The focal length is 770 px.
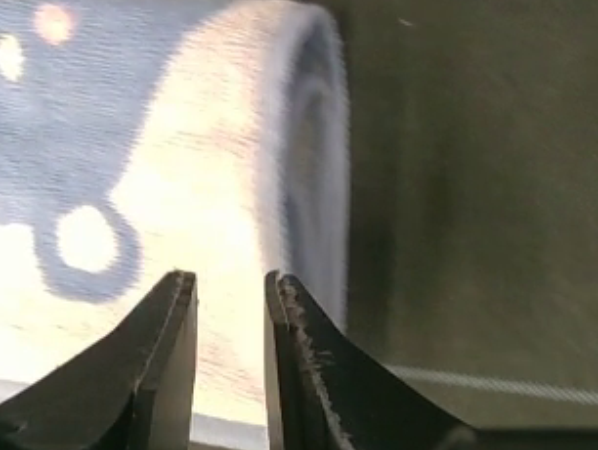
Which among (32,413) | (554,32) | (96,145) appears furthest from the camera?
(96,145)

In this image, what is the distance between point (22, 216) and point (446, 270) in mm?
125

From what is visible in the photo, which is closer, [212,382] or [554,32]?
[554,32]

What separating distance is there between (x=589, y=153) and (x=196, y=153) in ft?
0.321

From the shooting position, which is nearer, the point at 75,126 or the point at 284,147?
the point at 284,147

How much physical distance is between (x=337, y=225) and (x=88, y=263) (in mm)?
74

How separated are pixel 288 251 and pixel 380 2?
0.071m

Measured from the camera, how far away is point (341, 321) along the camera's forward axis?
216 millimetres

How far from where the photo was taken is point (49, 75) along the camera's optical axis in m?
0.213

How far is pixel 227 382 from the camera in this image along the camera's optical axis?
0.213 metres

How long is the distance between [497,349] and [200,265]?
0.267 ft

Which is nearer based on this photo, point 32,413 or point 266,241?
point 32,413

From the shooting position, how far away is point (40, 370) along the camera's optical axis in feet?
0.758

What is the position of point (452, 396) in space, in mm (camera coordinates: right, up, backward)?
(40, -45, -209)

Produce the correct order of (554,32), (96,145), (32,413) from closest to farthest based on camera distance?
(32,413)
(554,32)
(96,145)

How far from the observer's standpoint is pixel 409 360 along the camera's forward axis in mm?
212

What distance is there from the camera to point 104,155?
0.698ft

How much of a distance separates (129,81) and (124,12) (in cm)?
1.9

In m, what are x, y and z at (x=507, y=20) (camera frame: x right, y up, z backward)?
(0.052, 0.051, -0.195)

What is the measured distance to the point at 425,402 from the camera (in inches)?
3.51

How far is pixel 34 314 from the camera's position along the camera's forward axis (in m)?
0.230

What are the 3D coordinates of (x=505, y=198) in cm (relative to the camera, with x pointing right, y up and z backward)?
(5.2, 0.7, -19.9)

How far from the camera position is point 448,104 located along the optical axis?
20.2 centimetres
